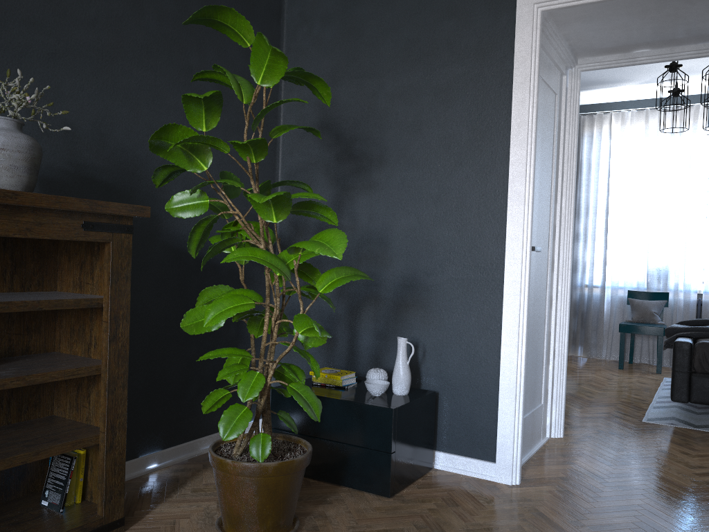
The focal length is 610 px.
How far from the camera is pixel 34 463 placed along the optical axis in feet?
7.55

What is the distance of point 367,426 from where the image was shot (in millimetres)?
2650

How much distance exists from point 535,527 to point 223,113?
2.39 metres

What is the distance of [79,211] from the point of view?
1989mm

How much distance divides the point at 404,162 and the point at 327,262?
696mm

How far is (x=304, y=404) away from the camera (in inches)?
82.2

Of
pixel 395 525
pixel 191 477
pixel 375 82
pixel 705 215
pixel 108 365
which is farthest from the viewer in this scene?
pixel 705 215

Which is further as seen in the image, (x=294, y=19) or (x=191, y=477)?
(x=294, y=19)

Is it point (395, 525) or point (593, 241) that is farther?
point (593, 241)

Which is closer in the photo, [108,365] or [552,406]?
[108,365]

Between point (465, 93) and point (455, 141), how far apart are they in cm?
23

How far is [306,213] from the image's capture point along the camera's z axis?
239cm

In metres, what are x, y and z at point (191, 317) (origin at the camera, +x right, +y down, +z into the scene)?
(-0.63, 0.16, 2.35)

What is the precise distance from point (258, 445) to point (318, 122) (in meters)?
1.93

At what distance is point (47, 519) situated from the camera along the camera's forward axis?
2079 mm

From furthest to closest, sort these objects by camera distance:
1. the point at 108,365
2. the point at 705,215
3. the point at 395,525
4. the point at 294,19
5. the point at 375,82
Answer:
1. the point at 705,215
2. the point at 294,19
3. the point at 375,82
4. the point at 395,525
5. the point at 108,365

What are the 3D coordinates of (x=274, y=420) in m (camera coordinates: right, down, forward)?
(-0.38, 0.68, 2.91)

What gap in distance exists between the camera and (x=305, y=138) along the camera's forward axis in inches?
136

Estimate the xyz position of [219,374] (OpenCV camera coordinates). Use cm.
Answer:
(-48, 35, 217)

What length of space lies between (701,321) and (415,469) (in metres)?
2.87

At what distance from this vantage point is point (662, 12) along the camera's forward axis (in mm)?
2893

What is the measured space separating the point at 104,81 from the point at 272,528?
1885mm

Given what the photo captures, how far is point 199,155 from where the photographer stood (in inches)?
88.0
